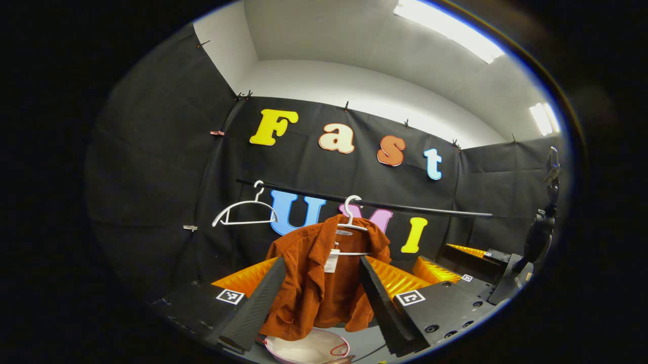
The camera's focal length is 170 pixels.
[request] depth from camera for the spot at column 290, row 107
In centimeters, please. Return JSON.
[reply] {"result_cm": 103.2}
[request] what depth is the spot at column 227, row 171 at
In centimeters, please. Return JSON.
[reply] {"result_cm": 94.6}
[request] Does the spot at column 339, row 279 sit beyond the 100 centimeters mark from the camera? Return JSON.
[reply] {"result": false}
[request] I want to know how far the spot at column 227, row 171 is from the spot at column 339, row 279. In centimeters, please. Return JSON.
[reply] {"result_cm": 97.7}
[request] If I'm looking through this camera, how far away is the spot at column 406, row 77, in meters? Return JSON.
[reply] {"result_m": 1.522}
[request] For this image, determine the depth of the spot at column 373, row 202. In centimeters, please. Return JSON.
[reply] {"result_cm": 41.4}
